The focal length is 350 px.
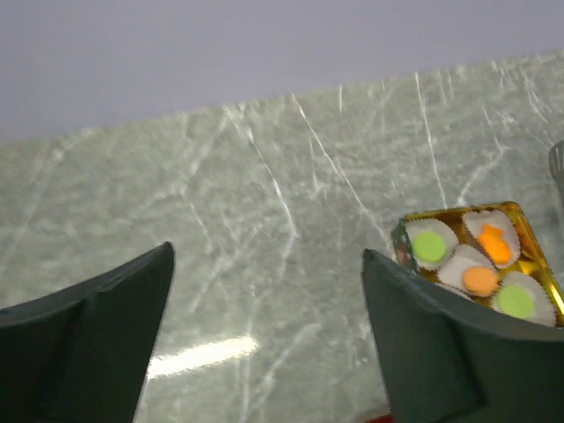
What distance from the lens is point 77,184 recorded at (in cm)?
52.9

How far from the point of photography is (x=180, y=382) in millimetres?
414

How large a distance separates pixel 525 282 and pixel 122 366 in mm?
515

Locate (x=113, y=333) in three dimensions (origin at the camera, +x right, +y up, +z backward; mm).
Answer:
(-47, -33, -95)

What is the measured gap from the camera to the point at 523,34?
2.082ft

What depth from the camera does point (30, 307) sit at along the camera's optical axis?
0.080 meters

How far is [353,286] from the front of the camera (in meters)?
0.468

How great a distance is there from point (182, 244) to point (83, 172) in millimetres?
209

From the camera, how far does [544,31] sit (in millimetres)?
637

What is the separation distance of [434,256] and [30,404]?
479 millimetres

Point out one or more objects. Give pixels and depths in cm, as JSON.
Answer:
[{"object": "tin", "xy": [458, 214], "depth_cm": 47.9}]

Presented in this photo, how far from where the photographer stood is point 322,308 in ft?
1.492

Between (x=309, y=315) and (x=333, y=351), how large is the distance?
0.173 ft

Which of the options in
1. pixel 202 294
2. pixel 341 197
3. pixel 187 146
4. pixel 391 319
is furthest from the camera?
pixel 187 146

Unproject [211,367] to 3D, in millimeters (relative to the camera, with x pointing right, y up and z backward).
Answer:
(-86, -189, -422)

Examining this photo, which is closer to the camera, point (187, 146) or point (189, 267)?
point (189, 267)

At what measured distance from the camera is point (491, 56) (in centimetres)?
66.3

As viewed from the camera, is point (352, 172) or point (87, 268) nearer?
point (87, 268)
